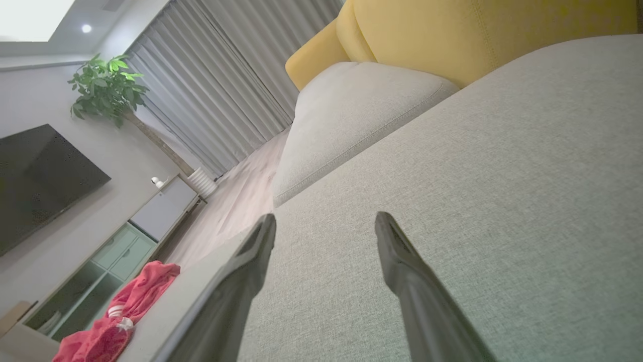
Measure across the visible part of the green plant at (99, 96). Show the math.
True size ≈ 74.7 cm
Endpoints: (77, 116), (129, 72)
Size in the image = √((129 - 77)² + (116 - 72)²) = 68 px
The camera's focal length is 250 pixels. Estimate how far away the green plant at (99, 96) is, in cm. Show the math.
Depth = focal length · true size / size in the image = 250 · 74.7 / 68 = 274.6 cm
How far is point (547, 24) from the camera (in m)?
0.428
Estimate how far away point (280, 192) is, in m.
0.679
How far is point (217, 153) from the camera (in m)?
3.995
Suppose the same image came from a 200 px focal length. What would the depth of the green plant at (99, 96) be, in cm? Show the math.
Depth = focal length · true size / size in the image = 200 · 74.7 / 68 = 219.7 cm
